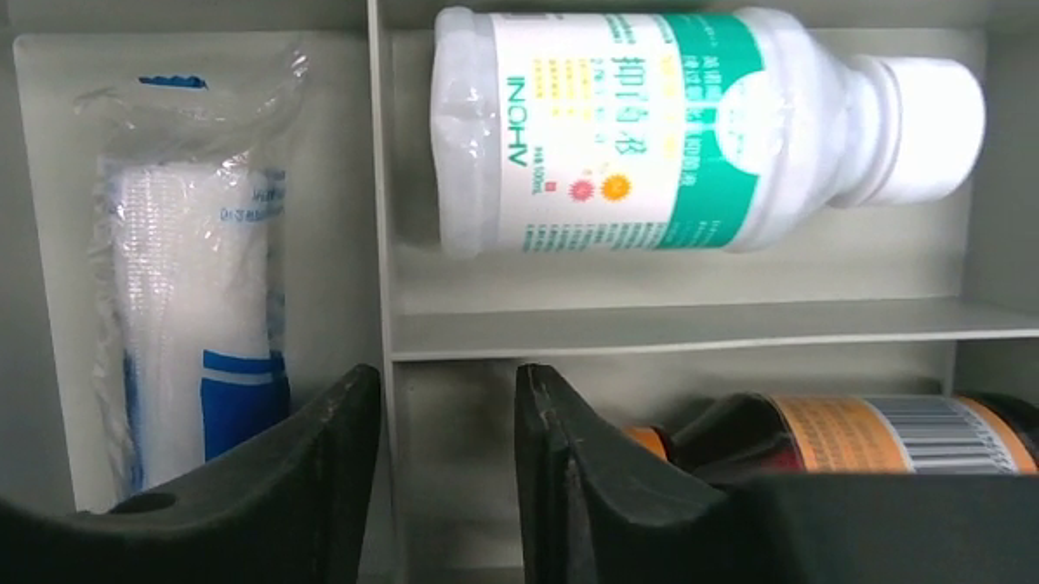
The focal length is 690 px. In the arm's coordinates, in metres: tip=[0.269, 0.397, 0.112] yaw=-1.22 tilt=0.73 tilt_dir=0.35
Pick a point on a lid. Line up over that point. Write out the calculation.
Lid: at (937, 124)
Going straight down, the gripper lands at: (448, 365)
Error right in the image ≈ 0.089 m
Error up in the image ≈ 0.054 m
Image right, in the arm's axes = (cos(yaw), sin(yaw)) = (cos(-1.22), sin(-1.22)) = (0.344, -0.939)
Image up, in the arm's axes = (-sin(yaw), cos(yaw)) = (0.939, 0.344)
Move = error right × image right + error up × image up = 0.089 × (0.344, -0.939) + 0.054 × (0.939, 0.344) = (0.081, -0.065) m
New position = tip + move = (0.269, 0.397) + (0.081, -0.065) = (0.350, 0.332) m
Length of the move = √(0.081² + (-0.065)²) = 0.104 m
Lined up before moving (within 0.02 m)? 0.104 ≥ 0.02, so no
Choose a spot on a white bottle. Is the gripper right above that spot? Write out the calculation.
White bottle: at (688, 129)
Going straight down, the gripper lands at: (448, 365)
Error right in the image ≈ 0.040 m
Error up in the image ≈ 0.050 m
Image right, in the arm's axes = (cos(yaw), sin(yaw)) = (cos(-1.22), sin(-1.22)) = (0.344, -0.939)
Image up, in the arm's axes = (-sin(yaw), cos(yaw)) = (0.939, 0.344)
Move = error right × image right + error up × image up = 0.040 × (0.344, -0.939) + 0.050 × (0.939, 0.344) = (0.061, -0.020) m
New position = tip + move = (0.269, 0.397) + (0.061, -0.020) = (0.330, 0.377) m
Length of the move = √(0.061² + (-0.020)²) = 0.064 m
Lined up (within 0.02 m)? 0.064 ≥ 0.02, so no
